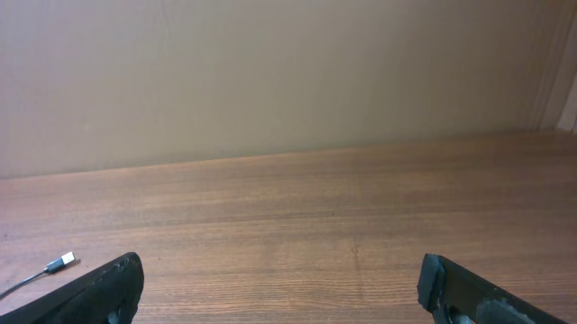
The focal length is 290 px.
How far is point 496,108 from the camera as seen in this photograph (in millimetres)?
595

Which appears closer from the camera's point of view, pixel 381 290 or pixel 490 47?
pixel 381 290

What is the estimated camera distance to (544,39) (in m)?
0.54

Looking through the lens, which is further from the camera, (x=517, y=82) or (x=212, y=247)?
(x=517, y=82)

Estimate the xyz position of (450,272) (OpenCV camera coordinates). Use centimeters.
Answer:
(4.6, 3.1, 8.1)

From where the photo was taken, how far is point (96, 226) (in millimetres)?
460

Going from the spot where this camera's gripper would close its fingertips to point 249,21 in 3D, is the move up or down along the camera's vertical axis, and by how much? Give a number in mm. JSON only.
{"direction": "up", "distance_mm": 292}

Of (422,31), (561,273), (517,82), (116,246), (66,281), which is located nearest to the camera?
(561,273)

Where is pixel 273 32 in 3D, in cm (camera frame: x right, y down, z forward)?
(-2.3, -23.9, 54.1)

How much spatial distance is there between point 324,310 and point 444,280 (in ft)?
0.76

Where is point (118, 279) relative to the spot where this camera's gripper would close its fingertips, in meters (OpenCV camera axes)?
(-0.046, -0.002, -0.014)

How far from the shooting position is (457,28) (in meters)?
0.53

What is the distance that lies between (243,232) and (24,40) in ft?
1.88

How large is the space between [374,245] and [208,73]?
43.9 cm

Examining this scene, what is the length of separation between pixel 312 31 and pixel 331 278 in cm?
42.9

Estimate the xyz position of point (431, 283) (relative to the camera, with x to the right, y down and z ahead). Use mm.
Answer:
(45, 38, 91)

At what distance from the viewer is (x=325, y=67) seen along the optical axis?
0.57 m

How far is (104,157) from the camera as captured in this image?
66.3 cm

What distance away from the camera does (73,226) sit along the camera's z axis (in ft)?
1.52

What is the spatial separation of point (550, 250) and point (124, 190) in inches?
25.44

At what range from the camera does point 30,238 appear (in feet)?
1.47

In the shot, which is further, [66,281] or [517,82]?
[517,82]

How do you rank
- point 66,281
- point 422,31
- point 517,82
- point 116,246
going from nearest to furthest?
point 66,281
point 116,246
point 422,31
point 517,82

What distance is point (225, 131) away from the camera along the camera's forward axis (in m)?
0.63

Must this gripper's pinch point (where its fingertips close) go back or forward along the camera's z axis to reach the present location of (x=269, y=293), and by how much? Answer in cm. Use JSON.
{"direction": "forward", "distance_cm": 21.5}

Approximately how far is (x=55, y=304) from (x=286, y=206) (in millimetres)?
396

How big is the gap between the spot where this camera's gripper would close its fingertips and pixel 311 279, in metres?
0.25
